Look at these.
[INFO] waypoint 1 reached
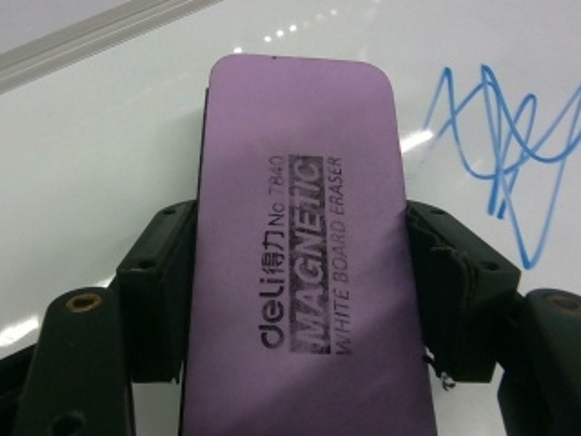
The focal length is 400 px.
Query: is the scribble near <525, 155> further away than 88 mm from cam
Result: Yes.
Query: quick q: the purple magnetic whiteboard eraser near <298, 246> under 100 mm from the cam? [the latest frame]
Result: Yes.
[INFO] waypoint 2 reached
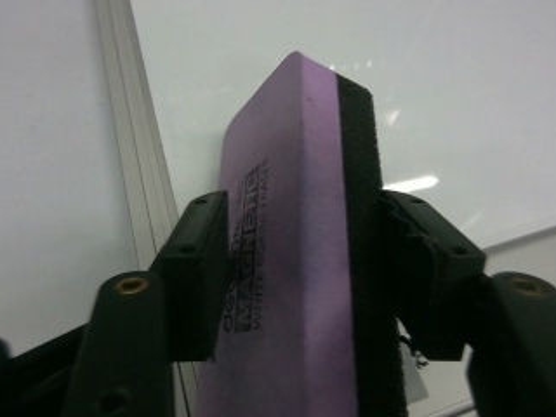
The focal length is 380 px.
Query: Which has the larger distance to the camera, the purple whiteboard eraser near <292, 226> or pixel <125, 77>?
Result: It would be pixel <125, 77>.
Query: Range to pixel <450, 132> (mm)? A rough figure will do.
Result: 174 mm or so.
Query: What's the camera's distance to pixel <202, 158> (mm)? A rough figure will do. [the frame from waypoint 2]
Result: Its depth is about 158 mm.
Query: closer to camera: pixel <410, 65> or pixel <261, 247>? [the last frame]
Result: Going with pixel <261, 247>.
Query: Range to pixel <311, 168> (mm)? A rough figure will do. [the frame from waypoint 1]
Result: That's 91 mm.
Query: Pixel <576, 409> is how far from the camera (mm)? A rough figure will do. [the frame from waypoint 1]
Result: It's about 47 mm away.
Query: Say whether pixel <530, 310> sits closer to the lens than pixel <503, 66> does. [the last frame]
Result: Yes.
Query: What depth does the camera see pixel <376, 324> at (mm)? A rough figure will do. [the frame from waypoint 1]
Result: The depth is 81 mm.
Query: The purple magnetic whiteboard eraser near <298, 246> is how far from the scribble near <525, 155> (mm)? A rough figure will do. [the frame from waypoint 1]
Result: About 97 mm, straight-line.
